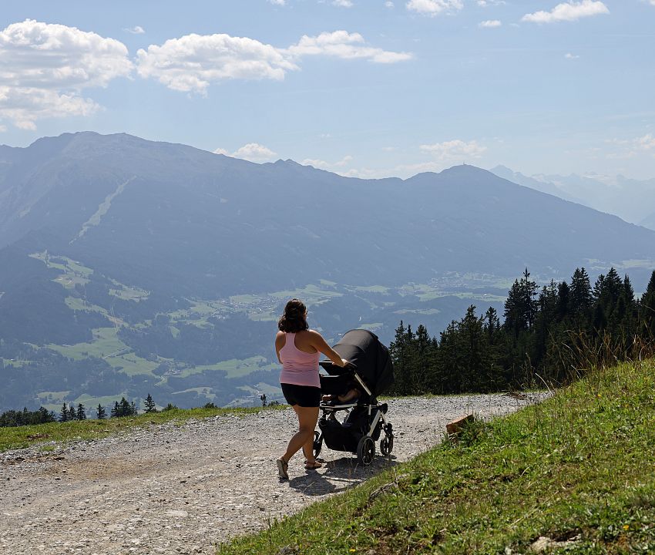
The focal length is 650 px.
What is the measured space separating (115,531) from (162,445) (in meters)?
8.18

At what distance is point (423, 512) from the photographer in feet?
24.8

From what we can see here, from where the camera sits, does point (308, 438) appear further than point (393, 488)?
Yes

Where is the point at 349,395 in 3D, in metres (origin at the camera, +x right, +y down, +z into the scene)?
(0.45, 2.43, 13.37)

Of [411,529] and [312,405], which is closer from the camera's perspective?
[411,529]

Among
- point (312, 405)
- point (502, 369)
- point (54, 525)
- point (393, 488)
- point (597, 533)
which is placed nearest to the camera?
point (597, 533)

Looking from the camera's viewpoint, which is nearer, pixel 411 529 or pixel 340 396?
pixel 411 529

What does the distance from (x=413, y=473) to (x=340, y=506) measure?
42.8 inches

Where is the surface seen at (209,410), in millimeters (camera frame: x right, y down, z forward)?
(-4533, 5094, 24938)

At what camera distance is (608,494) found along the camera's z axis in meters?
6.57

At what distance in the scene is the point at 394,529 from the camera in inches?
289

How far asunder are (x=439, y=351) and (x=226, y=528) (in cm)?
5546

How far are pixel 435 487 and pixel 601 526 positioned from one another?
2.67 metres

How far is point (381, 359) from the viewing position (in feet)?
45.9

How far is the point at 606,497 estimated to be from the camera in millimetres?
6480

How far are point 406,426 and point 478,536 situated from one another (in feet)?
38.4

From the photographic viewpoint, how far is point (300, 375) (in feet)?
40.3

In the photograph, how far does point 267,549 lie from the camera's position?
26.5 feet

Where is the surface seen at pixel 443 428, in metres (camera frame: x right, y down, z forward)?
(3.08, 4.00, 17.28)

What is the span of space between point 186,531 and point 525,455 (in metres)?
5.07

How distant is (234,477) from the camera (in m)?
12.8

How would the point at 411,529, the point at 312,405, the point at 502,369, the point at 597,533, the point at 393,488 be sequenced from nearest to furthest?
the point at 597,533 → the point at 411,529 → the point at 393,488 → the point at 312,405 → the point at 502,369

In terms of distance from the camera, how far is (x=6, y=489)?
13.9 metres
